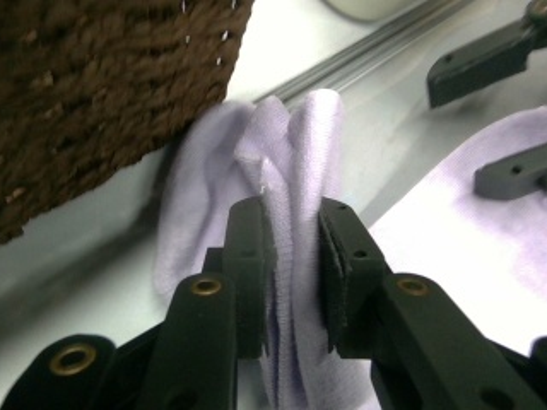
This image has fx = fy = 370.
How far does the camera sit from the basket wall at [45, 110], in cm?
8.0 centimetres
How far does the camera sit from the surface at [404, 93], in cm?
18.2 centimetres
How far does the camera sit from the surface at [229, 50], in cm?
11.2 centimetres
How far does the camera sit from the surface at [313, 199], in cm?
9.6 centimetres
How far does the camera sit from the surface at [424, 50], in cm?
20.0 centimetres
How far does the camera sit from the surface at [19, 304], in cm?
9.8 centimetres
